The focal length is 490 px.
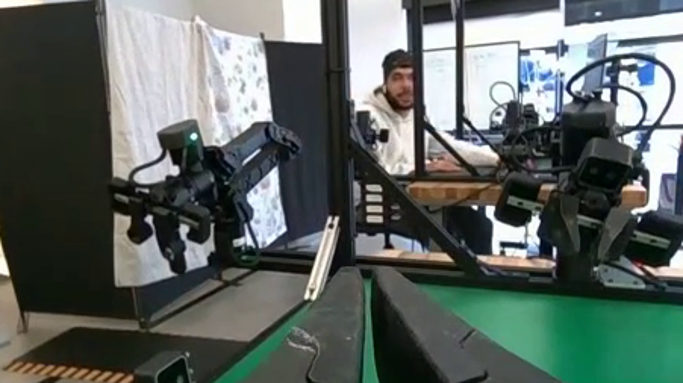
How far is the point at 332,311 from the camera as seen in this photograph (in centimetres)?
8.1

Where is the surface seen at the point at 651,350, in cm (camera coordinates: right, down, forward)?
(35.7, 18.3, 56.0)

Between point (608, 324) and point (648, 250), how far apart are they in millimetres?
142

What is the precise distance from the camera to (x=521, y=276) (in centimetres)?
77.5

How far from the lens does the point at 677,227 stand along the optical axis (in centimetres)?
52.5

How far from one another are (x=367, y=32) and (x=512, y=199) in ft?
11.22

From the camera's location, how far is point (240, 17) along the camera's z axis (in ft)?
13.72

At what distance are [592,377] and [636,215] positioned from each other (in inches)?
6.99

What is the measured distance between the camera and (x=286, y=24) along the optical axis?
412.0cm

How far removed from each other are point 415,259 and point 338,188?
0.684ft

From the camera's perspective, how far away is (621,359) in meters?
0.54

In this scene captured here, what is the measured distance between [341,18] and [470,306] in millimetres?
490

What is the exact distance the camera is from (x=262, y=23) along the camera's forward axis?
415.3cm

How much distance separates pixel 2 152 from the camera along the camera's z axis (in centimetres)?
249.6

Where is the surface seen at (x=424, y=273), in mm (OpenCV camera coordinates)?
(143, 141, 845)

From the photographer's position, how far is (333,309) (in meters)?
0.08

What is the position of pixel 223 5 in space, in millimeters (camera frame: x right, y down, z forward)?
(-1001, -1573, 4200)

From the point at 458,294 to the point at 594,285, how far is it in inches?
7.84
